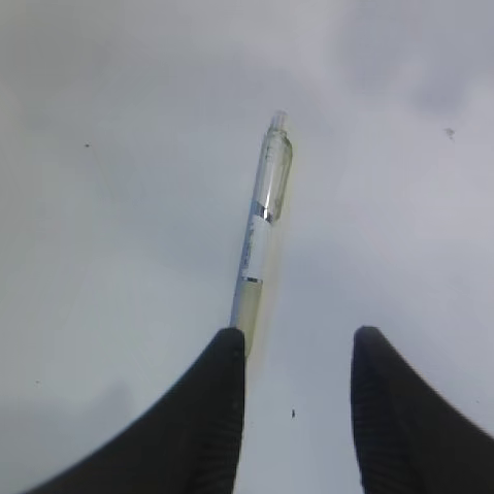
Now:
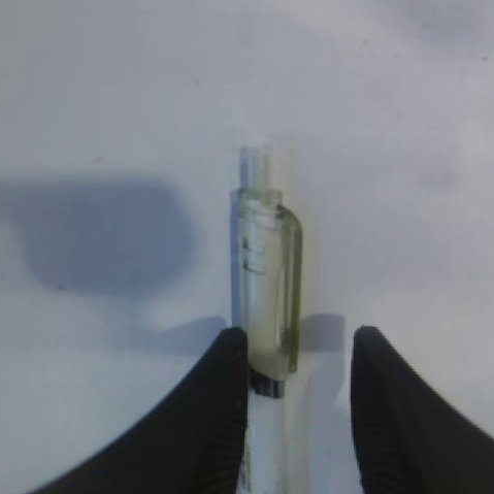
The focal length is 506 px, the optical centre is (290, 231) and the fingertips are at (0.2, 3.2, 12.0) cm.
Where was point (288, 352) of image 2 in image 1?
[277, 208]
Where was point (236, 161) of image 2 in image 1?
[269, 115]
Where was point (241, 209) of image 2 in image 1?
[269, 135]
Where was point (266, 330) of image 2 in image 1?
[271, 187]
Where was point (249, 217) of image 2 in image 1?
[271, 138]
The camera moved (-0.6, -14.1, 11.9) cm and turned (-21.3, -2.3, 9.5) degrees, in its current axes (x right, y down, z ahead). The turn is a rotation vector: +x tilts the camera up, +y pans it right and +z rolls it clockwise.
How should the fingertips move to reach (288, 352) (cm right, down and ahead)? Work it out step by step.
Match in image 1: (277, 208)
Lens distortion: small
Without the rotation = (277, 208) rotated by (21.3, 2.3, -9.5) degrees = (277, 9)
Parallax in y = 9 − 352 = -343 px
Pixels from centre = 9 − 231 = -222 px
Depth = (focal length × move down − pixels from centre × move ahead) ÷ parallax = (506 × (-14.1) − (-222) × 11.9) ÷ (-343) = (-7134.6 − (-2641.8)) ÷ (-343) = -4492.8 ÷ (-343) = 13.1 cm
Right of the camera = (x − centre x) × depth ÷ focal length = (288 − 290) × 13.1 ÷ 506 = -0.1 cm
Down from the camera = (y − centre y) × depth ÷ focal length = (352 − 231) × 13.1 ÷ 506 = 3.1 cm
Offset = (right, down, depth) − fingertips = (-0.1, 3.1, 13.1) − (0.2, 3.2, 12.0) = (-0.3, -0.1, 1.1) cm
Between the fingers? maybe
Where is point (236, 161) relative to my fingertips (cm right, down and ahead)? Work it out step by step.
Match in image 1: (269, 115)
Lens distortion: small
Without the rotation = (269, 115) rotated by (21.3, 2.3, -9.5) degrees = (248, -107)
Parallax in y = -107 − 161 = -268 px
Pixels from centre = -107 − 231 = -338 px
Depth = (focal length × move down − pixels from centre × move ahead) ÷ parallax = (506 × (-14.1) − (-338) × 11.9) ÷ (-268) = (-7134.6 − (-4022.2)) ÷ (-268) = -3112.4 ÷ (-268) = 11.6 cm
Right of the camera = (x − centre x) × depth ÷ focal length = (236 − 290) × 11.6 ÷ 506 = -1.2 cm
Down from the camera = (y − centre y) × depth ÷ focal length = (161 − 231) × 11.6 ÷ 506 = -1.6 cm
Offset = (right, down, depth) − fingertips = (-1.2, -1.6, 11.6) − (0.2, 3.2, 12.0) = (-1.4, -4.8, -0.4) cm
Between the fingers? no
